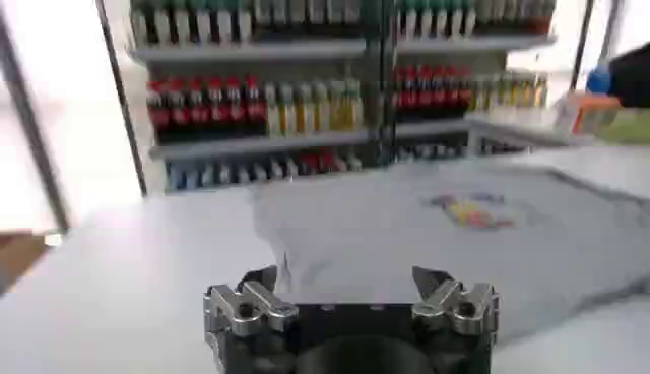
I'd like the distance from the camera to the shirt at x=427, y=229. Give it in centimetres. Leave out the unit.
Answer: 47
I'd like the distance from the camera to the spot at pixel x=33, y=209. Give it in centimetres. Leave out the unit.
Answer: 180
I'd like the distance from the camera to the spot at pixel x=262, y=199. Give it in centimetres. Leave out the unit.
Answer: 60
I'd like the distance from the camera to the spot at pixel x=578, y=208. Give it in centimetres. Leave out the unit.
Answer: 52
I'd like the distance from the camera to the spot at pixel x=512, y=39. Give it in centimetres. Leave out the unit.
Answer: 154
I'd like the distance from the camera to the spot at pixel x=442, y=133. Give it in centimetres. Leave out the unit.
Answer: 180
